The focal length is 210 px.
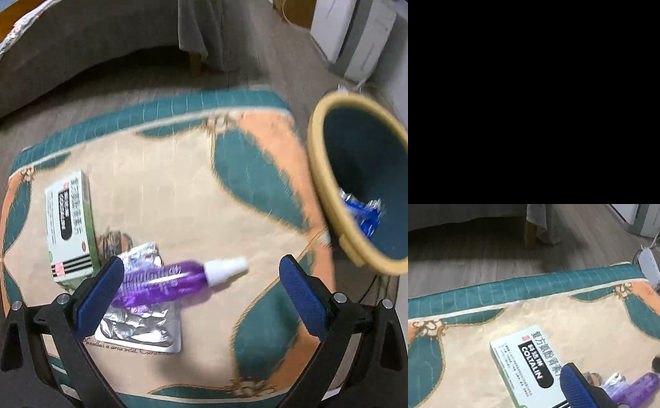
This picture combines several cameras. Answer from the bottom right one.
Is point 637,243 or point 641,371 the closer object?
point 641,371

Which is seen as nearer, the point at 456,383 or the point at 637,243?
the point at 456,383

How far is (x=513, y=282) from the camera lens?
33.5cm

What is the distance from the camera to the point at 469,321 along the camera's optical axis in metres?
0.28

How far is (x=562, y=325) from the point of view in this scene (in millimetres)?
303

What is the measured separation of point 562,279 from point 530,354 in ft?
0.49

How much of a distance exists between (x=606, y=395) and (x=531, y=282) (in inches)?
10.45

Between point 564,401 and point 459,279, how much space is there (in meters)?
0.57

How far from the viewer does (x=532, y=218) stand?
61.9cm

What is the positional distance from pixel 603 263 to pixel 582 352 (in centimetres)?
61.0

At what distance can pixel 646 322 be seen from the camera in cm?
31.8

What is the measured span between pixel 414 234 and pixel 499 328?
33.01 inches

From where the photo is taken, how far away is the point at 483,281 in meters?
0.67

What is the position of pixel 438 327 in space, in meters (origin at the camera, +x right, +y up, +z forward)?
(-0.135, -0.032, 0.269)

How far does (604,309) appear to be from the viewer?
0.33m

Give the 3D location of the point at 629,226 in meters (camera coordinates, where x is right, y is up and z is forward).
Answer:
(0.553, 0.427, 0.995)

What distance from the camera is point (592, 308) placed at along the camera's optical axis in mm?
327

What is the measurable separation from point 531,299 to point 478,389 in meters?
0.15

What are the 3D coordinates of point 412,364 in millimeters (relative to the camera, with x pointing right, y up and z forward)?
(-159, -81, 234)

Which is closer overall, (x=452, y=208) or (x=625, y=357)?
(x=625, y=357)

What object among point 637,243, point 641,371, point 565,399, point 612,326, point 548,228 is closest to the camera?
point 565,399

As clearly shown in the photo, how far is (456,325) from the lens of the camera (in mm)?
276

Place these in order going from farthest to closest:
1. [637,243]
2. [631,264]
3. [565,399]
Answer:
[637,243], [631,264], [565,399]
